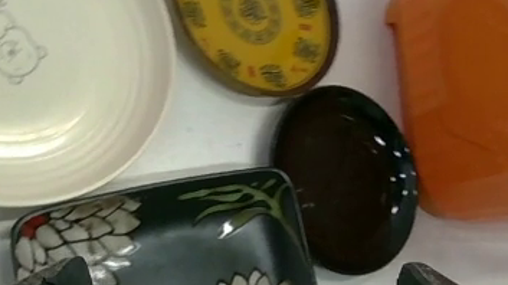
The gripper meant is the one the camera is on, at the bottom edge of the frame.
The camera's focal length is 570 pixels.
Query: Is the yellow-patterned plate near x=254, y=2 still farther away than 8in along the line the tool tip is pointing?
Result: yes
